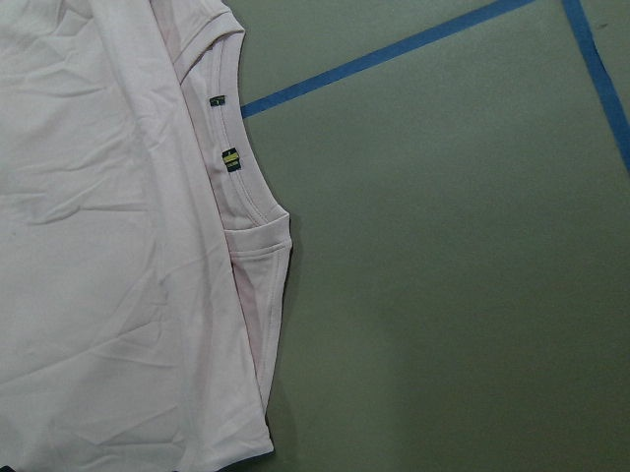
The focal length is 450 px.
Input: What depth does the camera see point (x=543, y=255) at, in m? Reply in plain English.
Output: Point (x=543, y=255) is at a depth of 0.28 m.
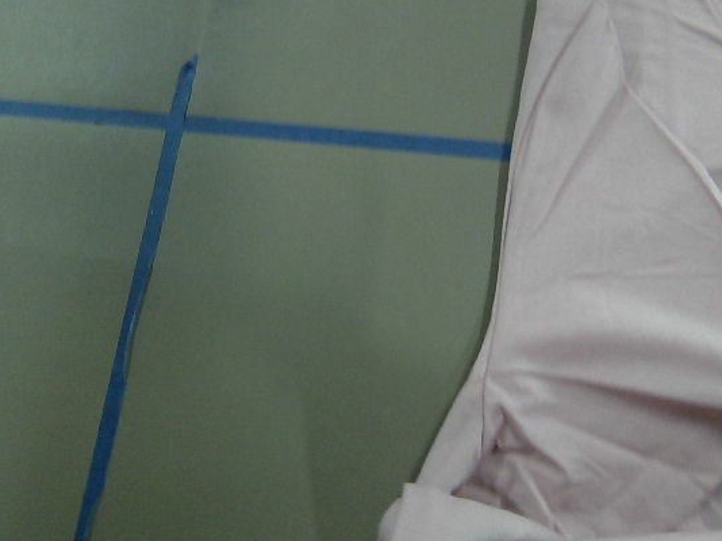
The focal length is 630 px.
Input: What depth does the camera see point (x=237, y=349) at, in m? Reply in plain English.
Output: Point (x=237, y=349) is at a depth of 0.33 m.
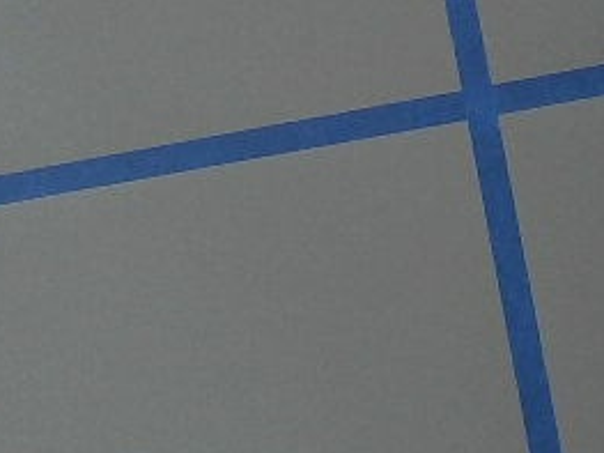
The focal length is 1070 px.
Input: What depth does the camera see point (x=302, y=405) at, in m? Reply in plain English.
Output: Point (x=302, y=405) is at a depth of 0.36 m.
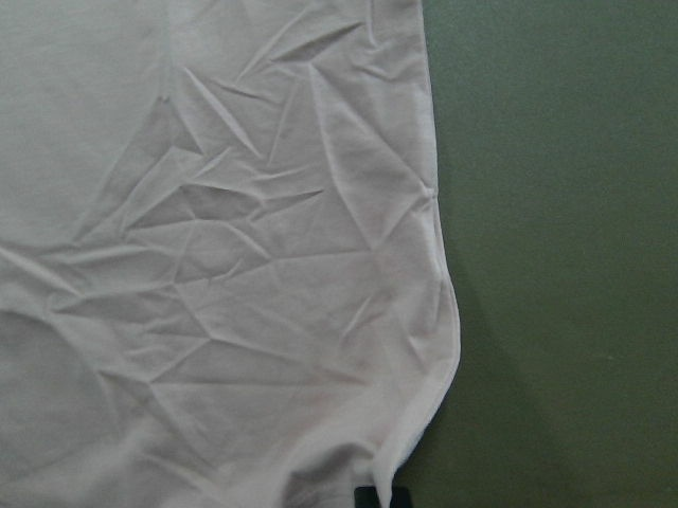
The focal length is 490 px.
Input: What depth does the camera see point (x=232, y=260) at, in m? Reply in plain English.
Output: Point (x=232, y=260) is at a depth of 0.21 m.
